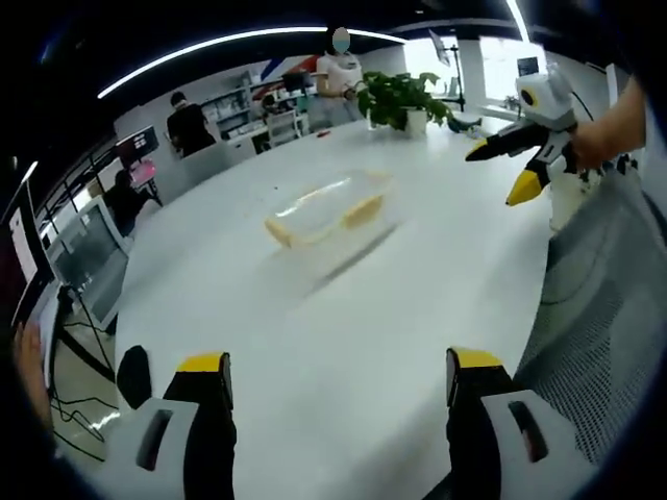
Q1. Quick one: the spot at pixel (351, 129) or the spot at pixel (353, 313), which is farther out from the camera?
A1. the spot at pixel (351, 129)

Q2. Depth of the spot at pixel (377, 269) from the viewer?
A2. about 27.0 cm

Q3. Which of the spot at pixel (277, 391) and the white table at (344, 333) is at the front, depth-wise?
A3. the spot at pixel (277, 391)

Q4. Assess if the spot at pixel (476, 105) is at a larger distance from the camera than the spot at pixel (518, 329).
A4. yep

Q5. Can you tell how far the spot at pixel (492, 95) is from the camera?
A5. about 292.3 cm

